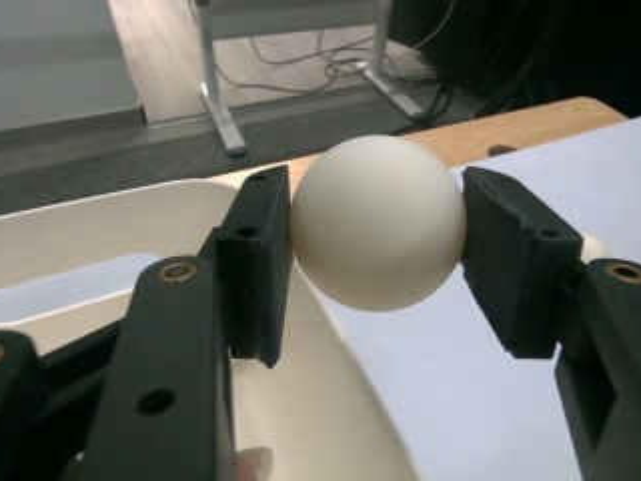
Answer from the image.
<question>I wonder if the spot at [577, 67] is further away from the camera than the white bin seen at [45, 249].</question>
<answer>Yes</answer>
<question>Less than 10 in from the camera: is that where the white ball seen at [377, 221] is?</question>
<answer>Yes</answer>
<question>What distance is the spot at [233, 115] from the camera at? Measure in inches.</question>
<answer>73</answer>
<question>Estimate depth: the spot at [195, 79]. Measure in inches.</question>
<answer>82</answer>
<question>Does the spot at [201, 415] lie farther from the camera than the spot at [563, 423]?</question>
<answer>No</answer>
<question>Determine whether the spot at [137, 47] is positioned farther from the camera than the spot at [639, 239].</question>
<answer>Yes</answer>
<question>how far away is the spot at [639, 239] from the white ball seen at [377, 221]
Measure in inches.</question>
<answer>17</answer>
